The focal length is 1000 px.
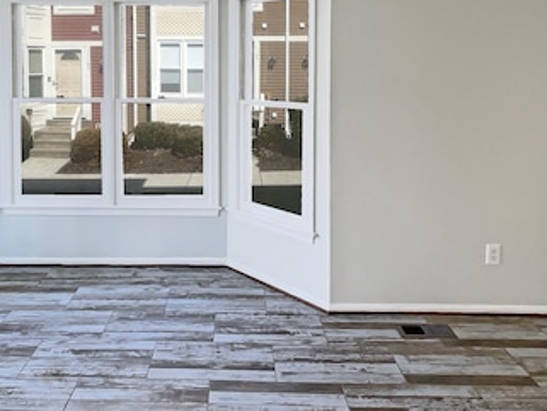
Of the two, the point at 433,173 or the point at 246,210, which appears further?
the point at 246,210

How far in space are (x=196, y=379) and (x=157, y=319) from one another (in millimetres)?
1168

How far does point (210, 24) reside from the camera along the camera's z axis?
7.35 metres

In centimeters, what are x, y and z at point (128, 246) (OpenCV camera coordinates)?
(-109, 31, 749)

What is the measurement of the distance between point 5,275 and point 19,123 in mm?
1167

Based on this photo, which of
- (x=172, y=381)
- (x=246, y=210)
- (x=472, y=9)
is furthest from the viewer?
(x=246, y=210)

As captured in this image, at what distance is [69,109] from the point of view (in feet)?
24.4

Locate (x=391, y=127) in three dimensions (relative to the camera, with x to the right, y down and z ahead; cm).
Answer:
(70, -47, 611)

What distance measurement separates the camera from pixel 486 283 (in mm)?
6222

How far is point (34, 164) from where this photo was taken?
24.5 ft

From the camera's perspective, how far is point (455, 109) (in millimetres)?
6092

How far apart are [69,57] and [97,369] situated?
10.4 ft

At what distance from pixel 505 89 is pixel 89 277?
10.1 ft

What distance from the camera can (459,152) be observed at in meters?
6.12

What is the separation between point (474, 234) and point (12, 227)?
11.1ft

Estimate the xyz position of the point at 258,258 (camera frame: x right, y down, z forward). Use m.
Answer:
(-0.11, 0.37, 7.05)

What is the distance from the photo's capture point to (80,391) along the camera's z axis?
4.62 m

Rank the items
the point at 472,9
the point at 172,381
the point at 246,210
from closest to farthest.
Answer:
the point at 172,381, the point at 472,9, the point at 246,210

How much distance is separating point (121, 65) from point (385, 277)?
8.65 feet

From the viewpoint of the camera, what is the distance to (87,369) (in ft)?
16.3

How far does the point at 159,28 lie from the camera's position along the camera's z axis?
742 cm

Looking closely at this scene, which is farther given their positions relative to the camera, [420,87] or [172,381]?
[420,87]
